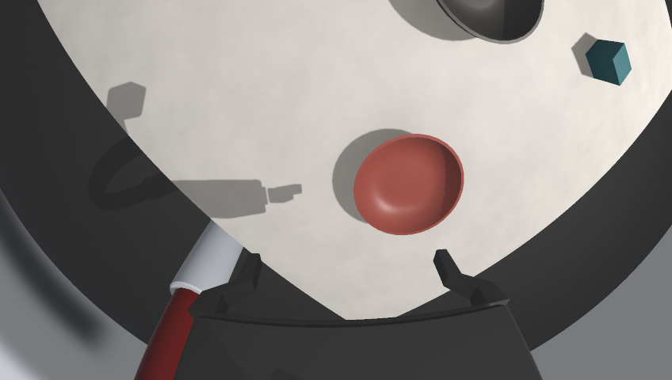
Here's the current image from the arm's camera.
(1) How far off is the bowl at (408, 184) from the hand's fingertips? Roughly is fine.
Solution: ~0.13 meters
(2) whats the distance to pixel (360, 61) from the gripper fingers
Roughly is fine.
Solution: ~0.16 meters
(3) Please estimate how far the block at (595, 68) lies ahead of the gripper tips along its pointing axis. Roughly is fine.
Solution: ~0.10 meters
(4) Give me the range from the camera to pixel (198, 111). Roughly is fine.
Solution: ~0.22 meters
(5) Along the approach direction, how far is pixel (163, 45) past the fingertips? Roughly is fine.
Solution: ~0.13 meters
